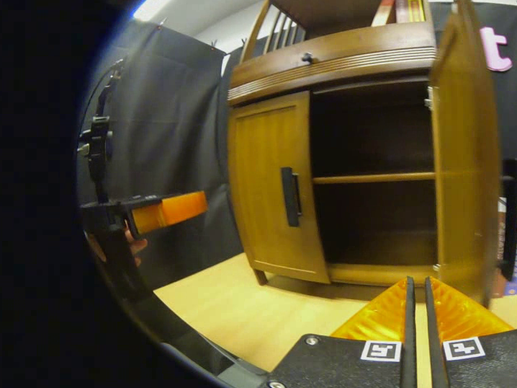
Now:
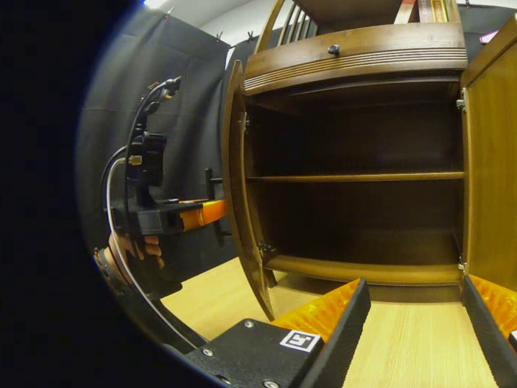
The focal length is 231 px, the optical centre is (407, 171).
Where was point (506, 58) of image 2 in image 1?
[452, 54]
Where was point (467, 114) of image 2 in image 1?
[433, 113]
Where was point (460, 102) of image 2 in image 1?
[427, 102]
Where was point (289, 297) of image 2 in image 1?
[276, 296]
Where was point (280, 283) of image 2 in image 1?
[269, 283]
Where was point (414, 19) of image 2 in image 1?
[392, 20]
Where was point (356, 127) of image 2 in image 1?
[344, 129]
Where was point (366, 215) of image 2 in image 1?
[356, 216]
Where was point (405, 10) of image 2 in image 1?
[383, 12]
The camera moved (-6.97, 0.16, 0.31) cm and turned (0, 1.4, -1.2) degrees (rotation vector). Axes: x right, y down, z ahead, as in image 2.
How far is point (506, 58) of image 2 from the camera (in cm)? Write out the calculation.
Match in image 1: (452, 54)
Lens distortion: too large to triangulate
Depth by eye ≈ 22.9 cm
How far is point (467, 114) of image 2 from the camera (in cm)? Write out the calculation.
Match in image 1: (433, 113)
Lens distortion: too large to triangulate
Depth by eye ≈ 43.1 cm
